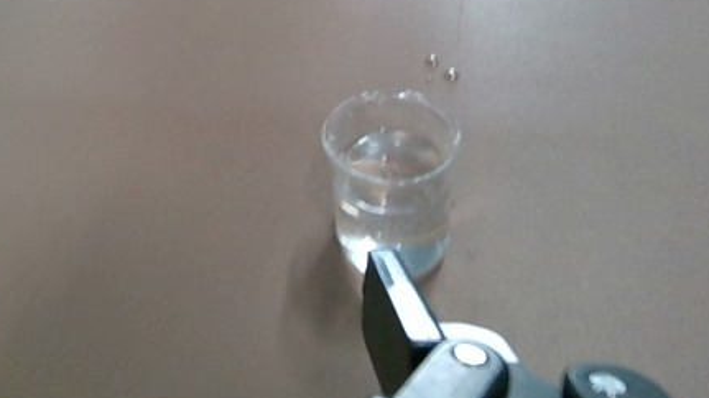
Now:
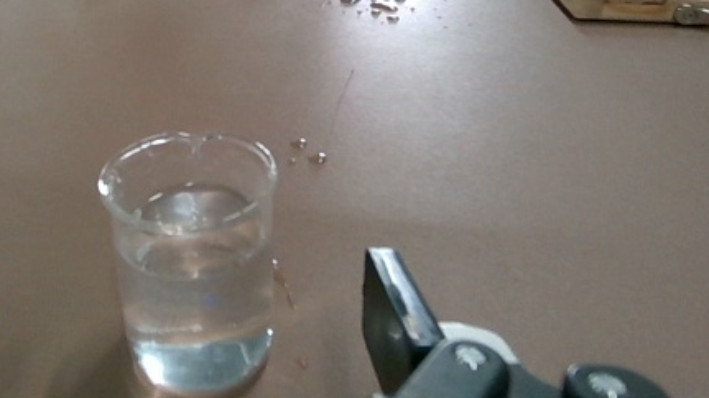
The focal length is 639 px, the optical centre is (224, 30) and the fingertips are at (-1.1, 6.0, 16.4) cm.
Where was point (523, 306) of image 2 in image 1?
[642, 202]
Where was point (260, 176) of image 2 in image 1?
[443, 131]
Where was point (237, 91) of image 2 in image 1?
[364, 9]
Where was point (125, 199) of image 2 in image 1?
[339, 151]
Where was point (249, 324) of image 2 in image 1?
[433, 233]
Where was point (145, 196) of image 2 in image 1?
[350, 144]
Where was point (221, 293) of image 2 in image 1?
[418, 215]
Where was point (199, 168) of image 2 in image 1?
[385, 117]
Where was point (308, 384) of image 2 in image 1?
[477, 269]
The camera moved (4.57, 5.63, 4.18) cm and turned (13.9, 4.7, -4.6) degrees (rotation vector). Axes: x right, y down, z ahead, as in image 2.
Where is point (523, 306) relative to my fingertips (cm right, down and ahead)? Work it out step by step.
Match in image 1: (642, 202)
Lens distortion: small
Without the rotation = (642, 202) rotated by (-13.9, -4.7, 4.6) degrees = (588, 404)
Shift in y = 404 - 306 = 98 px
Pixels from centre = 404 - 30 = 374 px
Depth = (focal length * move down - pixels from centre * move ahead) / shift = (639 * 5.63 - 374 * 4.18) / 98 = (3597.57 - 1563.32) / 98 = 2034.25 / 98 = 20.8 cm
Right of the camera ≈ 9.9 cm
Down from the camera ≈ 9.1 cm
Offset = (right, down, depth) - fingertips = (9.9, 9.1, 20.8) - (-1.1, 6.0, 16.4) = (11.0, 3.1, 4.4) cm
Between the fingers? no
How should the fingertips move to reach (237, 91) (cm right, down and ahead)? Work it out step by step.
Match in image 1: (364, 9)
Lens distortion: small
Without the rotation = (364, 9) rotated by (-13.9, -4.7, 4.6) degrees = (307, 175)
Shift in y = 175 - 91 = 84 px
Pixels from centre = 175 - 30 = 145 px
Depth = (focal length * move down - pixels from centre * move ahead) / shift = (639 * 5.63 - 145 * 4.18) / 84 = (3597.57 - 606.1) / 84 = 2991.47 / 84 = 35.6 cm
Right of the camera = (x - centre x) * depth / focal length = (237 - 224) * 35.6 / 639 = 0.7 cm
Down from the camera = (y - centre y) * depth / focal length = (91 - 30) * 35.6 / 639 = 3.4 cm
Offset = (right, down, depth) - fingertips = (0.7, 3.4, 35.6) - (-1.1, 6.0, 16.4) = (1.8, -2.6, 19.2) cm
Between the fingers? no
